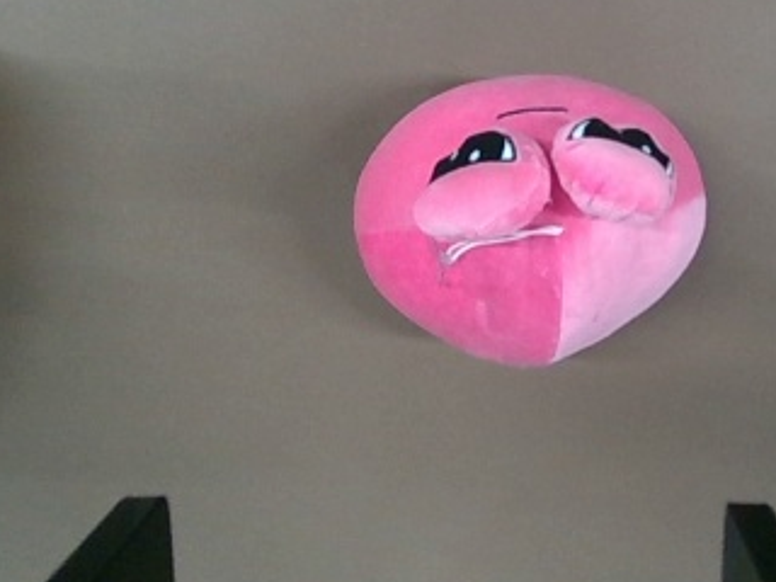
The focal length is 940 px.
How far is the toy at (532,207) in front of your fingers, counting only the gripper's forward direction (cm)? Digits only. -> 22.9
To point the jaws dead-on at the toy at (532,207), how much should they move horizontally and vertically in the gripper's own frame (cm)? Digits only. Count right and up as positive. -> (1.8, 2.5)
